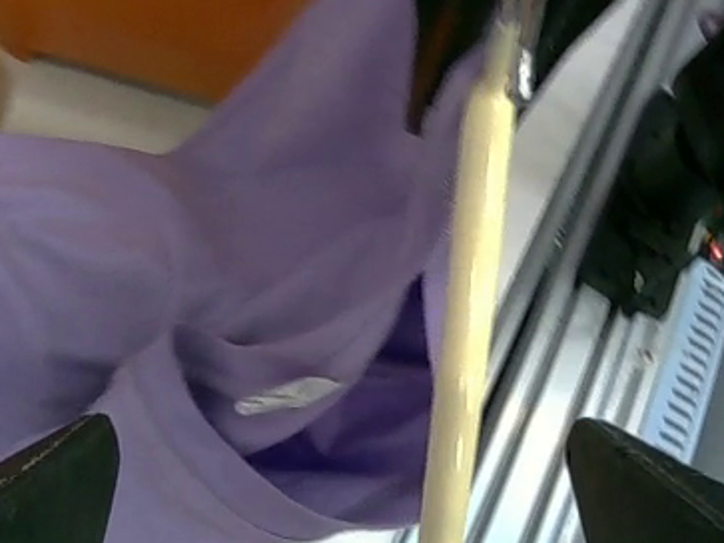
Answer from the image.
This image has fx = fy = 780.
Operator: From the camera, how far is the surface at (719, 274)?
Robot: 57.6 centimetres
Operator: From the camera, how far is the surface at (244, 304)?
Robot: 34.9 centimetres
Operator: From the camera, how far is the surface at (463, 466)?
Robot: 18.8 centimetres
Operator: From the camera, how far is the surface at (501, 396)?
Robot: 48.5 centimetres
